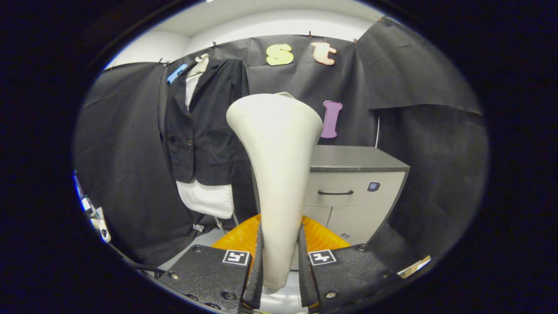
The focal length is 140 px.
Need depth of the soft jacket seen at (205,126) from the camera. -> 45.9 centimetres
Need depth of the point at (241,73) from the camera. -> 46.7 centimetres
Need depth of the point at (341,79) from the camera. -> 75.9 centimetres
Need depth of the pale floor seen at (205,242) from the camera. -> 97.5 centimetres
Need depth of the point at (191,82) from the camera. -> 42.7 centimetres
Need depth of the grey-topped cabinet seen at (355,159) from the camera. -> 44.6 centimetres
